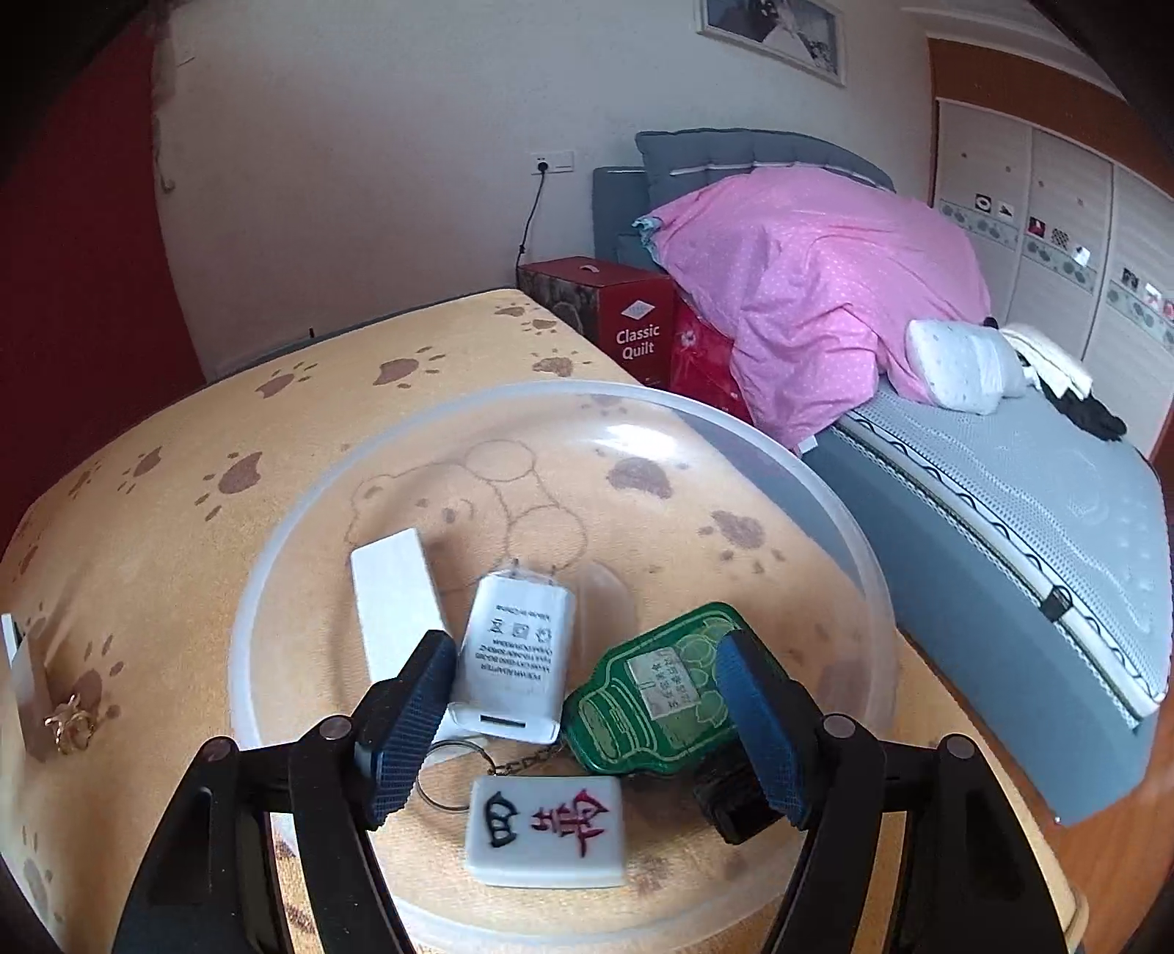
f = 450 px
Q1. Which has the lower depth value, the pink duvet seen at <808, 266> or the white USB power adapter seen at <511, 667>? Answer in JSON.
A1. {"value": "white USB power adapter"}

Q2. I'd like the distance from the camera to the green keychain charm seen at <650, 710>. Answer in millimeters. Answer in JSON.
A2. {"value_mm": 114}

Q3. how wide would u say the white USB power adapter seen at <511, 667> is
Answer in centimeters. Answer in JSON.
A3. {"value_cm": 2.9}

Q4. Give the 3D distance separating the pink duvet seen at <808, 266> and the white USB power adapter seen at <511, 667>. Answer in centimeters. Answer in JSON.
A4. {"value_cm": 107.6}

